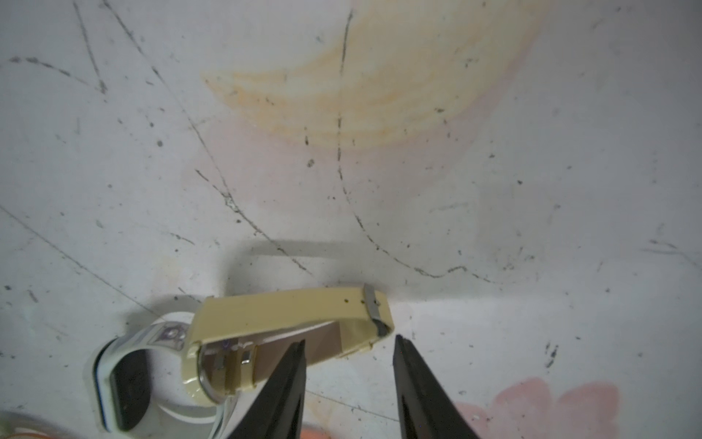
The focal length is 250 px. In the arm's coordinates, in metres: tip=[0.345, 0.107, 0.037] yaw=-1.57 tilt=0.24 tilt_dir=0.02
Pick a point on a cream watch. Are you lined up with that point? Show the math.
Cream watch: at (289, 315)
Spot straight below the gripper: (349, 338)
Offset right in the picture ~ -0.023 m
Offset up in the picture ~ 0.015 m
Picture right, in the arm's axes = (cos(yaw), sin(yaw)) = (cos(-1.57), sin(-1.57)) = (0.001, -1.000)
Picture up, in the arm's axes = (-sin(yaw), cos(yaw)) = (1.000, 0.001)
Move = offset right * picture right + offset up * picture up = -0.023 * (0.001, -1.000) + 0.015 * (1.000, 0.001) = (0.015, 0.023) m
Goal = tip + move = (0.345, 0.107) + (0.015, 0.023) = (0.360, 0.130) m
Distance to move = sqrt(0.015**2 + 0.023**2) = 0.027 m
Lined up (within 0.02 m)? 0.027 >= 0.02, so no
